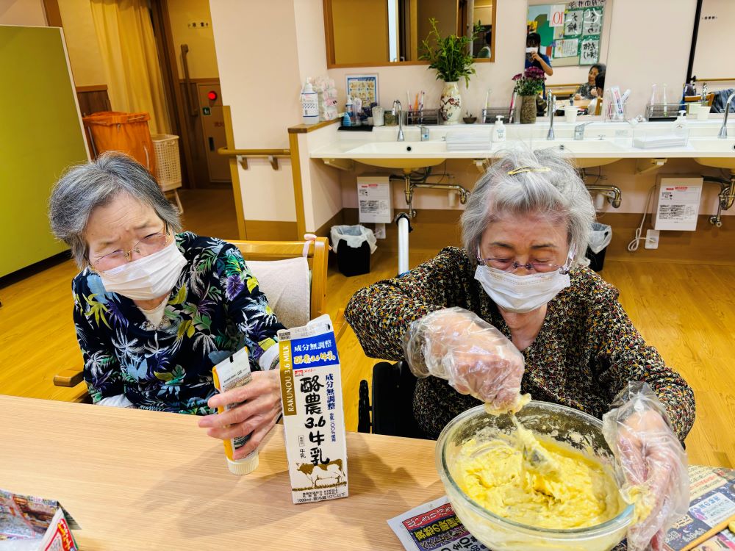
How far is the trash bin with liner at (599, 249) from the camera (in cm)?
368.0
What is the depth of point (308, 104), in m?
3.635
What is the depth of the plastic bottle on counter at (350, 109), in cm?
406.2
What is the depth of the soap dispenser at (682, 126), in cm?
340.6
